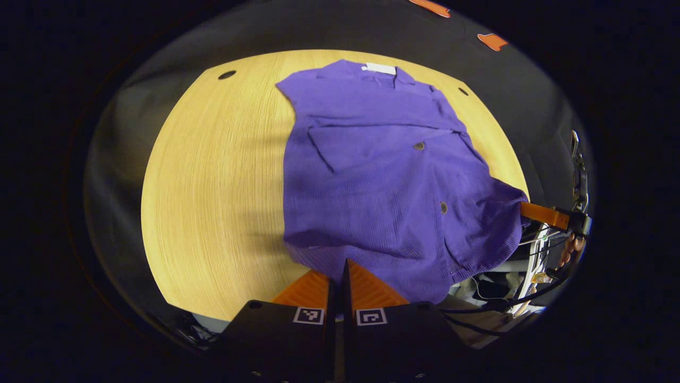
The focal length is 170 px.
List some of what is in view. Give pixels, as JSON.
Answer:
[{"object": "small white label", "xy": [380, 68]}, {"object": "sleeve", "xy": [367, 146]}, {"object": "wooden table", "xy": [212, 185]}, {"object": "purple garment", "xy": [382, 175]}]

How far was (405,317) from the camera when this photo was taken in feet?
0.194
